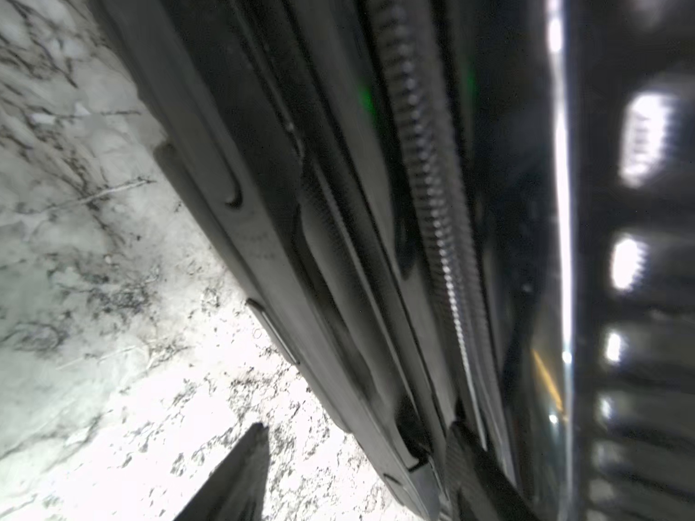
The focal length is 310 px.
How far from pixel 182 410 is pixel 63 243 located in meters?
0.08

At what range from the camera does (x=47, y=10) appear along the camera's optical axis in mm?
93

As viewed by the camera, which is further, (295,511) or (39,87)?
(295,511)

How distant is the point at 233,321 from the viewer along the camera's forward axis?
0.15 m

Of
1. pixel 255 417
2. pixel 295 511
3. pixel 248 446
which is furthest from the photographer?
pixel 295 511

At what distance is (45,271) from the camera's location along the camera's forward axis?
0.321 ft

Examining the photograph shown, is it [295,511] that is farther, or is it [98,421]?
[295,511]

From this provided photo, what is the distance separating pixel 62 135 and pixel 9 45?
23 mm

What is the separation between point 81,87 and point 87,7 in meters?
0.02

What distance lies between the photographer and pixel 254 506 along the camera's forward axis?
0.201 ft

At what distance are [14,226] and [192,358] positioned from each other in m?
0.07

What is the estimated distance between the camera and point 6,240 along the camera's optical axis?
0.09m

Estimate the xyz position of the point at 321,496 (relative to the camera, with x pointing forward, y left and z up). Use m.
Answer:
(0.213, 0.018, -0.153)

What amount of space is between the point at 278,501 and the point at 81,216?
4.09 inches

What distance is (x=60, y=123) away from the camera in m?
0.10

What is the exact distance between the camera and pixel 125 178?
0.365 ft

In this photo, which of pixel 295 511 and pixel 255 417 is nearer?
pixel 255 417

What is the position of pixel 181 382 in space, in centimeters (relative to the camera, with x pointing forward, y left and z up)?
(13.3, 7.1, -4.9)

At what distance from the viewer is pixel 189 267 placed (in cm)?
13.1

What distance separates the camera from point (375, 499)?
272 mm

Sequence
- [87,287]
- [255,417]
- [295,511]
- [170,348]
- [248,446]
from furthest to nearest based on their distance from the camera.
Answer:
[295,511], [255,417], [170,348], [87,287], [248,446]

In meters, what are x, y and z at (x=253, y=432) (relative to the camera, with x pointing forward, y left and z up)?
(0.082, 0.025, -0.043)

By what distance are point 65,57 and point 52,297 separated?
7.1cm
